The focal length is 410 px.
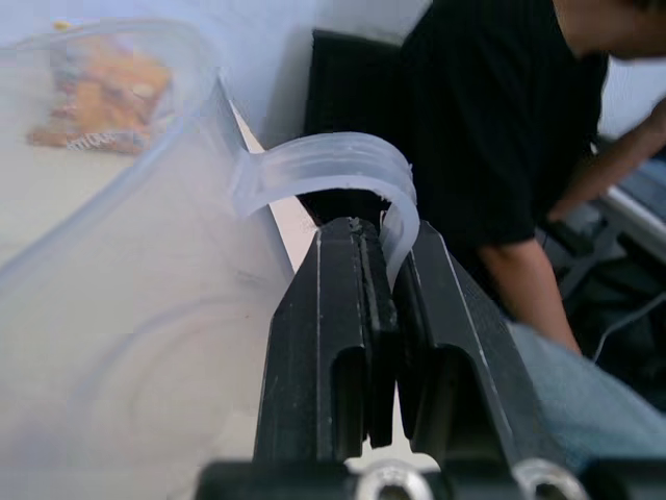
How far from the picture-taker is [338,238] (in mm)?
74

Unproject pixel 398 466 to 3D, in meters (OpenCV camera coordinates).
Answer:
(0.009, 0.030, 0.055)

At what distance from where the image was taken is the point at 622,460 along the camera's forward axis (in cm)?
5.5

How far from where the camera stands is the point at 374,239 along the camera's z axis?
75mm

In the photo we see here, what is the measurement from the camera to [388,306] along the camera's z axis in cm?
6.3

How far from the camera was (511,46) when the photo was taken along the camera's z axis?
22.56 inches

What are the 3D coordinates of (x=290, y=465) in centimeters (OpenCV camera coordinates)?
(-0.6, 2.9, 5.4)

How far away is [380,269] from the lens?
68 mm

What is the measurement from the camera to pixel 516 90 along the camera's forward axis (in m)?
0.592

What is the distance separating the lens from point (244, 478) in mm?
51

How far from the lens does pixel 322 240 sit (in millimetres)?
73
